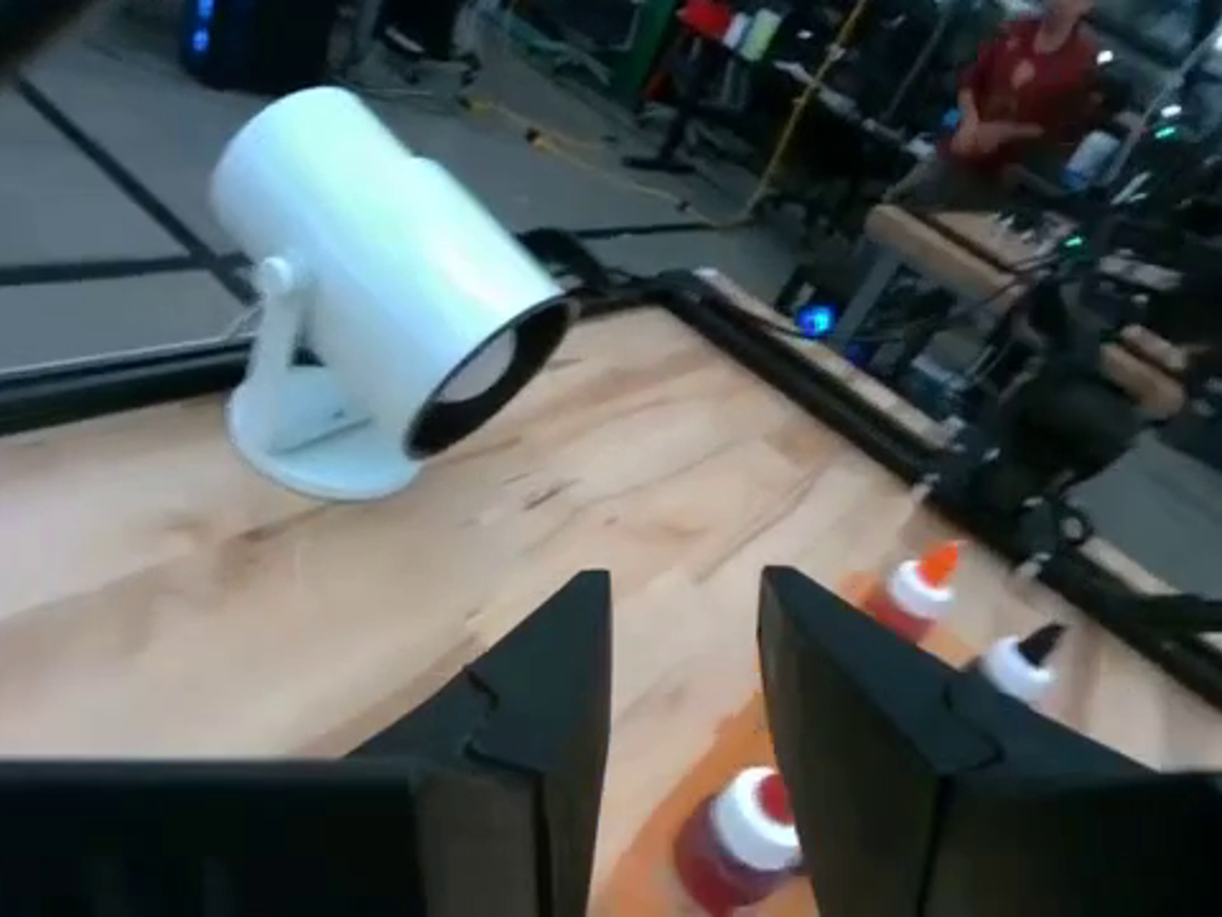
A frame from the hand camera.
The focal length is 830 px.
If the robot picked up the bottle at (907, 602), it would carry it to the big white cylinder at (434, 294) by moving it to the left in the frame.
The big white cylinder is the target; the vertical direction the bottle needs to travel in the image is up.
